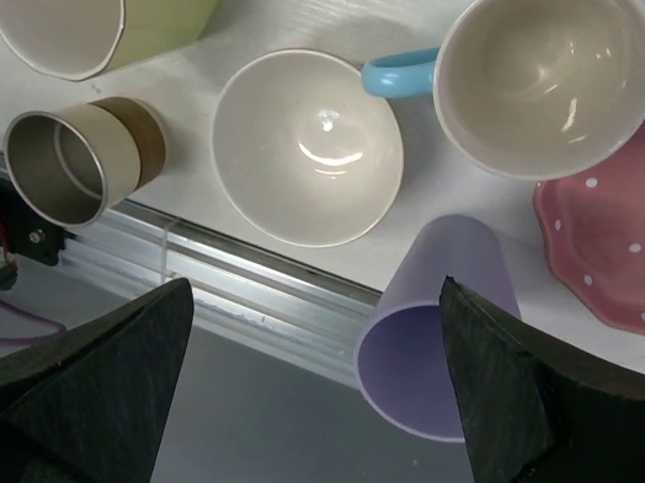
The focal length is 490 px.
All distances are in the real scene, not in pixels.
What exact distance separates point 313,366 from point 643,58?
334mm

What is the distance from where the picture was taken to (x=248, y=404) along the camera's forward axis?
1.569ft

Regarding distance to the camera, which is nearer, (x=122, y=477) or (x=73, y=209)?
(x=122, y=477)

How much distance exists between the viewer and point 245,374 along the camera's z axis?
1.507 feet

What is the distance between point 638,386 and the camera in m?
0.07

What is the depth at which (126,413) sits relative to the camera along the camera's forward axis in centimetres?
10.5

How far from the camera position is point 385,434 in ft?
1.44

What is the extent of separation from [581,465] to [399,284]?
7.36 inches

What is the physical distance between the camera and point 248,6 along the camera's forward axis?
1.010 ft

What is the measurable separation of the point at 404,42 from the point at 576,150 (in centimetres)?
13.5

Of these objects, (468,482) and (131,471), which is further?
(468,482)

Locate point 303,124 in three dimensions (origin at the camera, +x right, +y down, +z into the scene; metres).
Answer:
(-0.013, -0.080, 0.332)

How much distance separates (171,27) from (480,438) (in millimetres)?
246

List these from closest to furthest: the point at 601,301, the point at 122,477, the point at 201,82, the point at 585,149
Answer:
the point at 122,477
the point at 585,149
the point at 601,301
the point at 201,82

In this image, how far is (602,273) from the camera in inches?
12.11

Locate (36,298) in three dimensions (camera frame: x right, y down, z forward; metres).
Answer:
(-0.295, 0.058, 0.502)

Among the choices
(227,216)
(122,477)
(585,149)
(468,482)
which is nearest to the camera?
(122,477)

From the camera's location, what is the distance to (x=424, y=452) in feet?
1.43

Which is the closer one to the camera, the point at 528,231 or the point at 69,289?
the point at 528,231

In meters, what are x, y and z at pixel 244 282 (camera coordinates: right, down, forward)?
(-0.066, 0.034, 0.410)

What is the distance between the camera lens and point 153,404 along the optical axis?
0.394 ft

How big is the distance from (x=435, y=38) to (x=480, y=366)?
233mm

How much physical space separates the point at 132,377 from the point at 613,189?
0.936 feet
